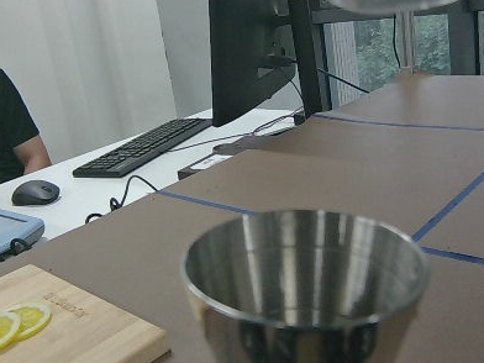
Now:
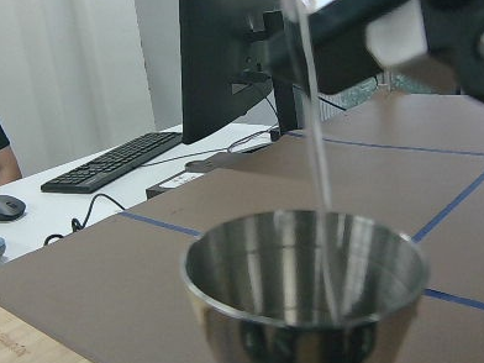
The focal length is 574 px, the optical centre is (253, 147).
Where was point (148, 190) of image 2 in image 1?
[180, 172]
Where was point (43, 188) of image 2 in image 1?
[75, 173]
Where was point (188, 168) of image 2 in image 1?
[216, 151]
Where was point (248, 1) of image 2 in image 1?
out of view
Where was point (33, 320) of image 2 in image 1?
[86, 288]
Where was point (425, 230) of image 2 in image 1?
[454, 202]
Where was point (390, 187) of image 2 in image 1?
[418, 163]
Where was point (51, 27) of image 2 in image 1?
[73, 19]
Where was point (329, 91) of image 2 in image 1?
moved
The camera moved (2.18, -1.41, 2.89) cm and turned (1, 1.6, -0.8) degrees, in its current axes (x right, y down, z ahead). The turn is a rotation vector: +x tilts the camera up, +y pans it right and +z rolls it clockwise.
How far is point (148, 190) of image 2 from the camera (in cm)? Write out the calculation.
Same point in image 1: (180, 172)
Lens distortion: small
Without the rotation = (180, 172) rotated by (-1, -1.6, 0.8) degrees = (163, 181)
Shift in x = 163 - 148 = 15 px
Pixels from centre = 163 - 253 = -90 px
Depth = (focal length * move right - pixels from centre * move ahead) / shift = (574 * 2.18 - (-90) * 2.89) / 15 = (1251.32 - (-260.1)) / 15 = 1511.42 / 15 = 100.8 cm
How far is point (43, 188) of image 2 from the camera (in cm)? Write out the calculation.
Same point in image 1: (75, 173)
Lens distortion: small
Without the rotation = (75, 173) rotated by (-1, -1.6, 0.8) degrees = (57, 181)
Shift in x = 57 - 43 = 14 px
Pixels from centre = 57 - 253 = -196 px
Depth = (focal length * move right - pixels from centre * move ahead) / shift = (574 * 2.18 - (-196) * 2.89) / 14 = (1251.32 - (-566.44)) / 14 = 1817.76 / 14 = 129.8 cm
